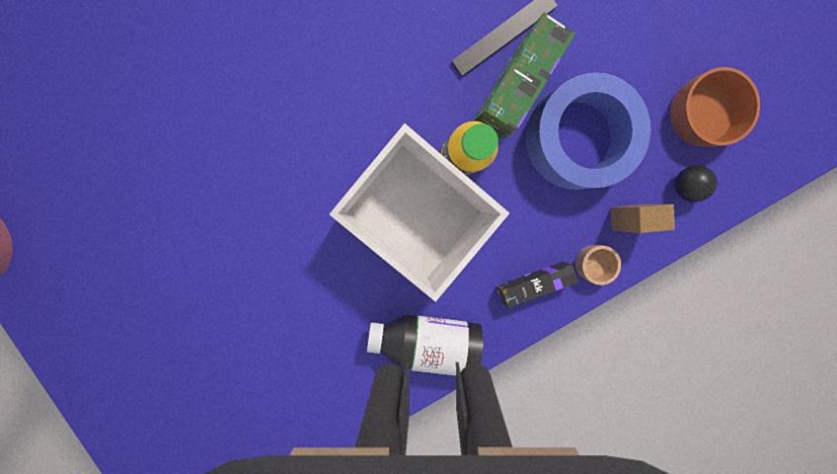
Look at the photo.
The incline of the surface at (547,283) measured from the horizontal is 0°.
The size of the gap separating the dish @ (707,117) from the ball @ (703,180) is 0.022 metres.
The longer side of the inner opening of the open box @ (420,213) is 0.112 metres.
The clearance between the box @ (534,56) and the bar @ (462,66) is 0.007 metres.
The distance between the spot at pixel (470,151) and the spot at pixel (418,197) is 0.118 metres.
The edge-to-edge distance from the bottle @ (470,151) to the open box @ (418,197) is 0.006 metres.
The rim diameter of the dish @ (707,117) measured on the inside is 0.074 metres.
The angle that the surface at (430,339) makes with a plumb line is 63°.
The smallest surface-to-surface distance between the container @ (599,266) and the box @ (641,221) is 0.021 metres.
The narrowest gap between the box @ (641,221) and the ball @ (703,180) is 0.034 metres.
